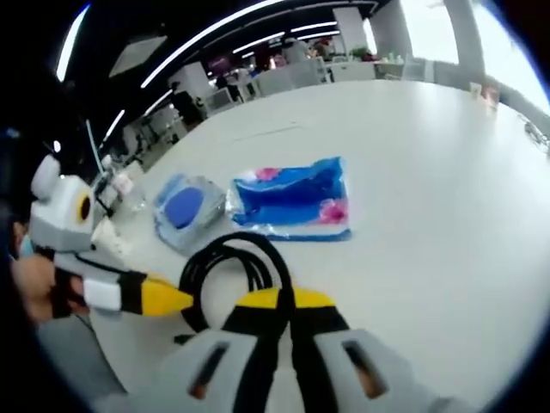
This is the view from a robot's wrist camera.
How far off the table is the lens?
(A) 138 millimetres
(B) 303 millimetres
A
